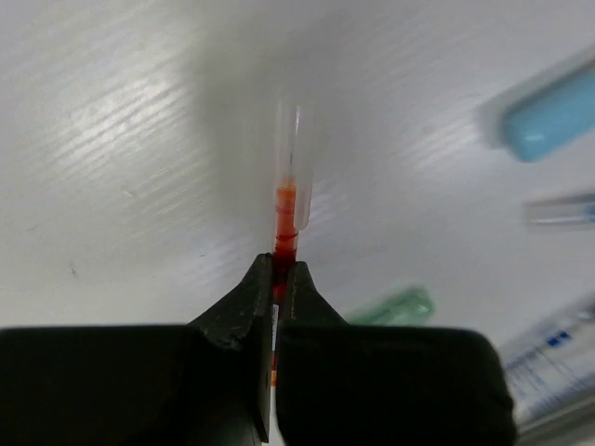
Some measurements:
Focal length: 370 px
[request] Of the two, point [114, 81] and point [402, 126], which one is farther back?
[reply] Point [402, 126]
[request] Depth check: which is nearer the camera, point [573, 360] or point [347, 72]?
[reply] Point [347, 72]
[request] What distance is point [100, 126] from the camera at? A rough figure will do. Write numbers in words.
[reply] Six inches
